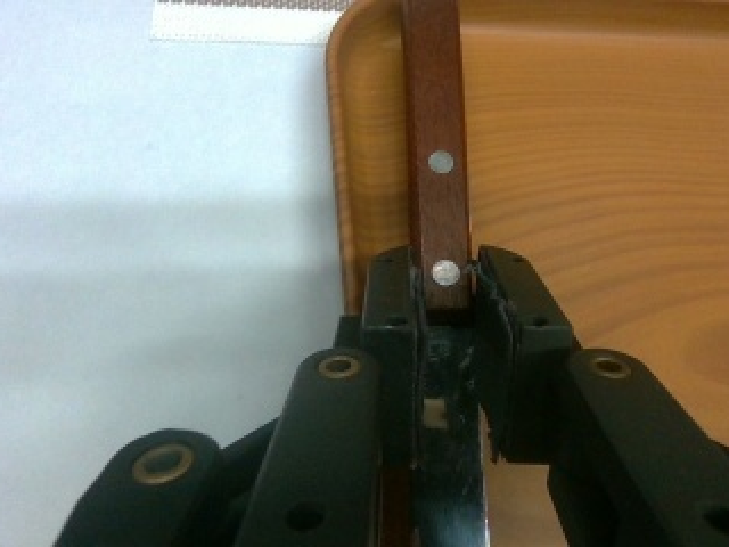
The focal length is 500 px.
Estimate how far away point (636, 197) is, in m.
0.144
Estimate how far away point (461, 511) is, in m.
0.082
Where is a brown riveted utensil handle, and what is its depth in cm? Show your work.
Position in the image: (427, 39)
Endpoints: (409, 159), (464, 156)
Span in the image = √((464 − 409)² + (159 − 156)²) = 55 px
Real span ≈ 1.1 cm
Distance = focal length × real span / span in the image = 500 × 1.1 / 55 = 10.0 cm
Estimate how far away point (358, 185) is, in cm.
12.7
